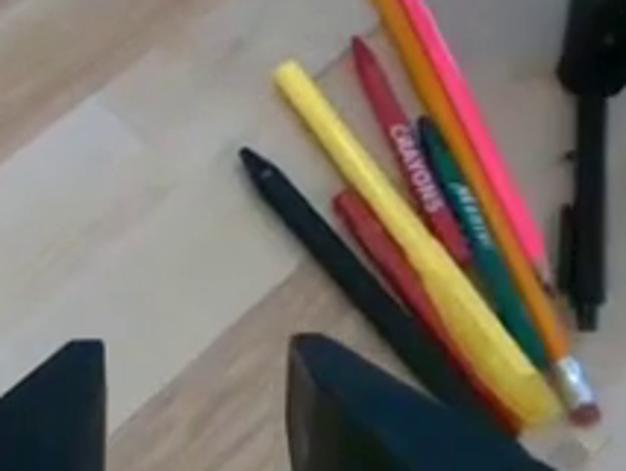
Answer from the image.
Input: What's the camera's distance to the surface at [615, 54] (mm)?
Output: Looks like 340 millimetres.
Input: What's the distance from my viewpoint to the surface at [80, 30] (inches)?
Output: 12 inches.
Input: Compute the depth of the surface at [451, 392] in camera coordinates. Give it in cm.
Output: The depth is 30 centimetres.
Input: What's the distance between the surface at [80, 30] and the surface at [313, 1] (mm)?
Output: Roughly 84 millimetres in a straight line.
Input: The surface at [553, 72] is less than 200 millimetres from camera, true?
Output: No.
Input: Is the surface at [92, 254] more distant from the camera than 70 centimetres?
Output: No.
